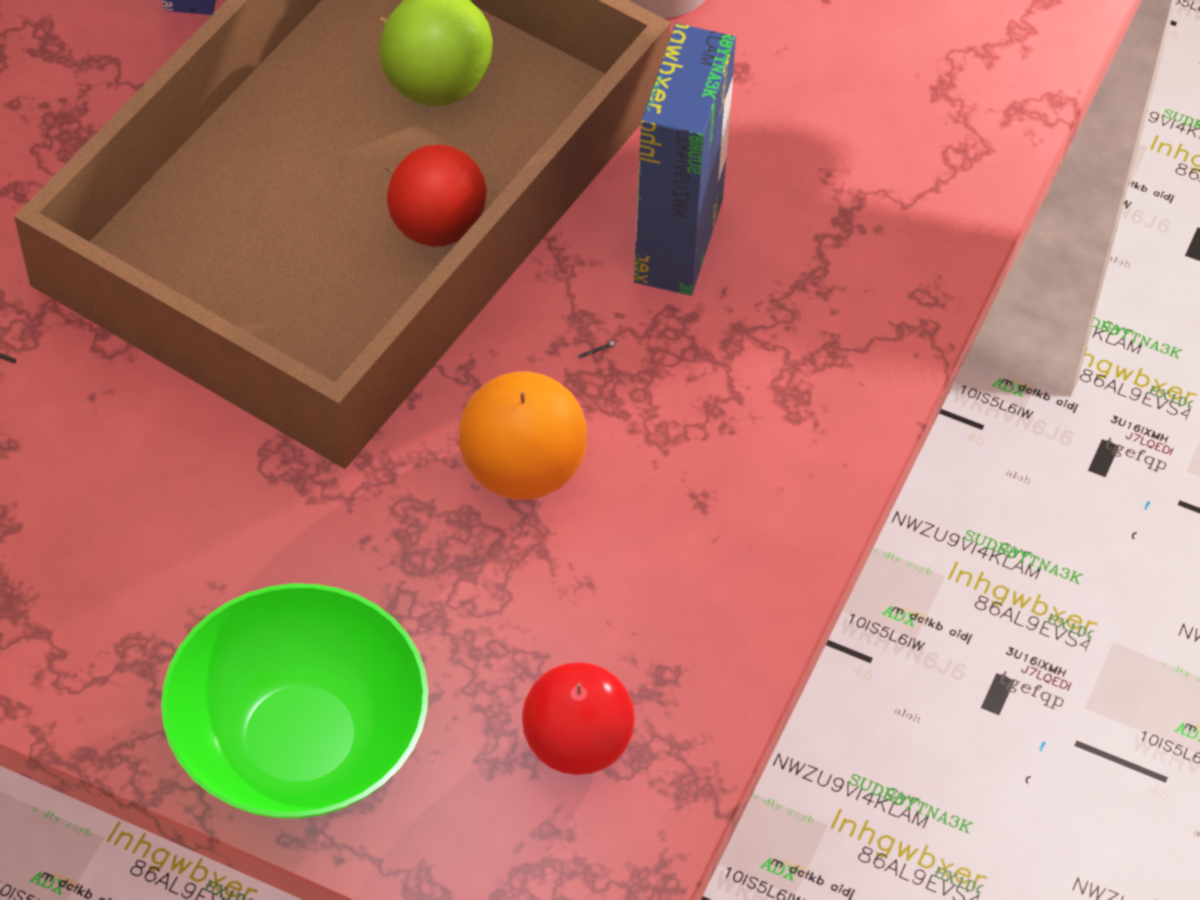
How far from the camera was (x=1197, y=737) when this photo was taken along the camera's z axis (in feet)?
8.489

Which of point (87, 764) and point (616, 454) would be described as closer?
point (87, 764)

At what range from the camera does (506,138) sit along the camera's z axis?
211.4cm

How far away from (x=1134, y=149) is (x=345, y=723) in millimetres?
955

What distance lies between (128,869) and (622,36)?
0.844 meters

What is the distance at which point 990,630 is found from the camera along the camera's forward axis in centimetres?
264.2

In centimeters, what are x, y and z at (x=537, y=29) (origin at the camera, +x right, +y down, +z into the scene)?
(-4.4, -29.6, 215.7)

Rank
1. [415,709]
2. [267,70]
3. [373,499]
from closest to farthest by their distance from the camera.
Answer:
[415,709] < [373,499] < [267,70]

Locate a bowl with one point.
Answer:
(294, 700)

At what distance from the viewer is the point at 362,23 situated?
217.0 cm

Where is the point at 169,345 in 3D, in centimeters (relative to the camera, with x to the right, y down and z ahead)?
(-27.9, -6.8, 198.3)

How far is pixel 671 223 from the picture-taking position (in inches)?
78.20

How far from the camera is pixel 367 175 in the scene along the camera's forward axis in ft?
6.871

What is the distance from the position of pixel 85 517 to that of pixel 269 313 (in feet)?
0.630

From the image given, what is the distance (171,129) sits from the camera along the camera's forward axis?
2081 mm

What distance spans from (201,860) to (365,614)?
2.353 feet

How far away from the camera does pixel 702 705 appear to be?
6.148ft

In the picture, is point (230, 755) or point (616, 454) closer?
point (230, 755)
